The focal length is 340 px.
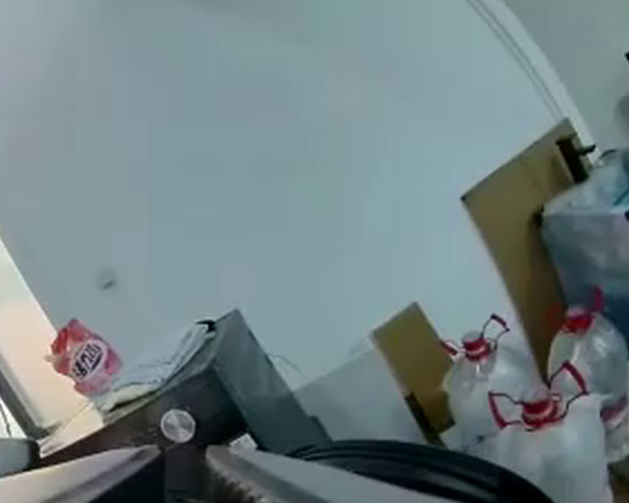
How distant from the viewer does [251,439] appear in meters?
0.534

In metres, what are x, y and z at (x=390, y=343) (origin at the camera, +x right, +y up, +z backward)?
(0.285, -0.326, -1.266)

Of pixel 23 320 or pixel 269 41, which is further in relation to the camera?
pixel 23 320

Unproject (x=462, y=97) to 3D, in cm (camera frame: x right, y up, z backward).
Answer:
(58.3, 57.1, -129.4)

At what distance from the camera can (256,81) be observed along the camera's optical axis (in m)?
1.215

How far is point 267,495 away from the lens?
2.84 inches

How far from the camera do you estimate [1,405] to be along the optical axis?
143.5 centimetres

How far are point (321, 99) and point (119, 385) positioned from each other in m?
1.152

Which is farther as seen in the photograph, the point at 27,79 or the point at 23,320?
the point at 23,320

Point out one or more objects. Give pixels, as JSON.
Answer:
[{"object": "machine", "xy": [229, 363]}]

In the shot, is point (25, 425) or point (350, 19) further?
point (25, 425)

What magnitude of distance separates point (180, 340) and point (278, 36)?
116.8cm

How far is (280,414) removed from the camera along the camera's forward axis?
756mm

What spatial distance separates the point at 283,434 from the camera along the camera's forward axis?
2.226 feet

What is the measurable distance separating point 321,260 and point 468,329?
0.627m

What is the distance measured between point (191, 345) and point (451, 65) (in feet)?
4.458

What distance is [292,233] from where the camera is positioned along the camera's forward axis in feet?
4.105

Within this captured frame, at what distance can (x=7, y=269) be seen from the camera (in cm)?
143.9
